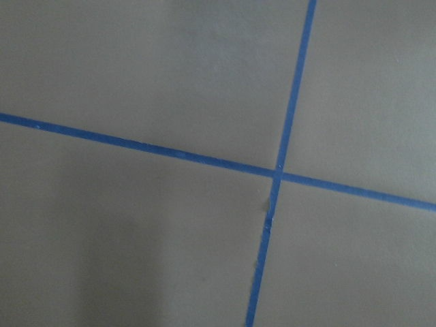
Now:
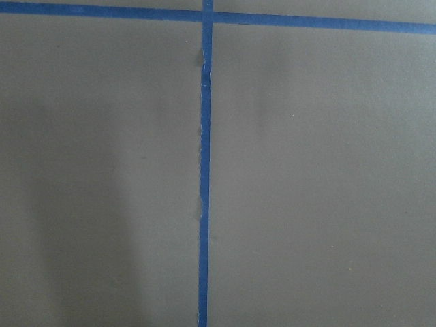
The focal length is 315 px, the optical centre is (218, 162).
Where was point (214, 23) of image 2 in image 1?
[282, 180]
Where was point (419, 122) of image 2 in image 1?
out of view
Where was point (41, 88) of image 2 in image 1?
[136, 208]
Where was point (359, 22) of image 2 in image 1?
[397, 198]
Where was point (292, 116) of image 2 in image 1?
[335, 265]
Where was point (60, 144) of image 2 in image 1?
[138, 255]
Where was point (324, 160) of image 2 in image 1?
[358, 309]
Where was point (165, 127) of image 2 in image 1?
[228, 256]
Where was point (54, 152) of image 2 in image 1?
[131, 262]
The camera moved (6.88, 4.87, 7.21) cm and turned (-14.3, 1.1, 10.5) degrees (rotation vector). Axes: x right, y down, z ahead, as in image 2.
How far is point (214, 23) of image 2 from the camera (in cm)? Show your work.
In image 1: (282, 180)
Lens distortion: small
Without the rotation = (282, 180) rotated by (14.3, -1.1, -10.5) degrees = (272, 89)
Shift in y = 89 - 23 = 66 px
Pixels from centre = 89 - 162 = -73 px
Depth = (focal length · move down - pixels from centre · move ahead) / shift = (315 · 4.87 - (-73) · 7.21) / 66 = (1534.05 - (-526.33)) / 66 = 2060.38 / 66 = 31.2 cm
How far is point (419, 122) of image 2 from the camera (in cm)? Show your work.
In image 1: out of view, so can't triangulate
Estimated depth ≈ 34.8 cm
